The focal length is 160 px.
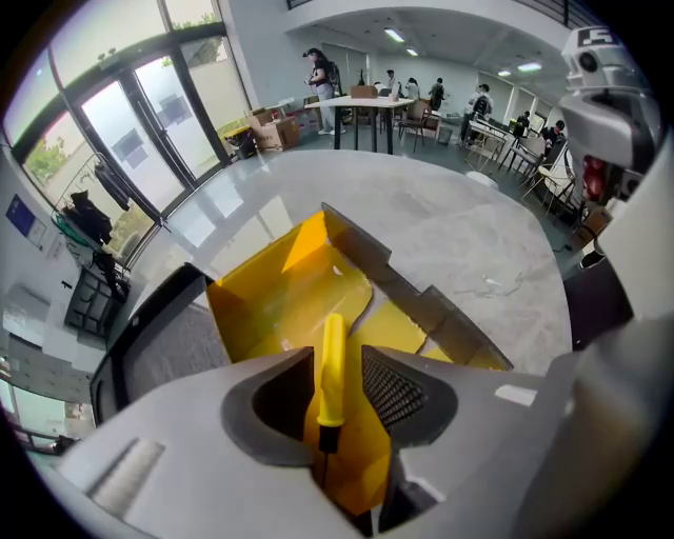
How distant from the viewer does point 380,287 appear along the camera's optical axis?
0.14m

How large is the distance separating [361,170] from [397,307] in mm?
259

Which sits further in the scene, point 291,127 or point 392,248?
point 291,127

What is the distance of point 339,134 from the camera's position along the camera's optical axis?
1129mm

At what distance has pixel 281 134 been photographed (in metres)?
2.05

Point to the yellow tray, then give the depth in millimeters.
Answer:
[275, 306], 143 millimeters

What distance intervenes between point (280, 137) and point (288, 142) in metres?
0.18

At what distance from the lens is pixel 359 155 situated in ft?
1.00

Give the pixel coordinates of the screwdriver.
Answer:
(332,342)

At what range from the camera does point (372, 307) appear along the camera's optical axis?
139mm

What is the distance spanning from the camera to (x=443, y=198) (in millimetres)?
214

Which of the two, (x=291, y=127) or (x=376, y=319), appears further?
(x=291, y=127)

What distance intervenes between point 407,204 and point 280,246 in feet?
0.60

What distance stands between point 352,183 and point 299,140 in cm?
323.5

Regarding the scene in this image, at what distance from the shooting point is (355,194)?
0.757 ft

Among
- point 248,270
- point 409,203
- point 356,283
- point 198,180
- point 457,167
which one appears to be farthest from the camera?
point 198,180

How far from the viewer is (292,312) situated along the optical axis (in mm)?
140

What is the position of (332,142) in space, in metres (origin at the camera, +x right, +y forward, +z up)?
(-0.069, 2.226, 2.079)

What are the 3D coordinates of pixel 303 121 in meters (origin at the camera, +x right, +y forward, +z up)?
(-0.634, 2.406, 2.857)
